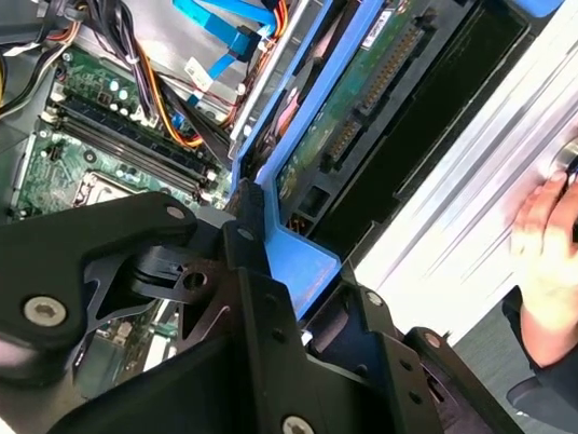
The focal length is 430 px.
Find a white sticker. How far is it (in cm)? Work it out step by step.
Pixel: (194, 69)
Endpoints: (188, 61), (208, 88)
Span in the image = sqrt((208 - 188)^2 + (88 - 61)^2) = 34 px
Actual span: about 2.6 cm
Depth = focal length * actual span / span in the image = 430 * 2.6 / 34 = 32.9 cm
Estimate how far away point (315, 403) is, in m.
0.074
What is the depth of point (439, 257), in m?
0.463
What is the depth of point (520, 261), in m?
0.442
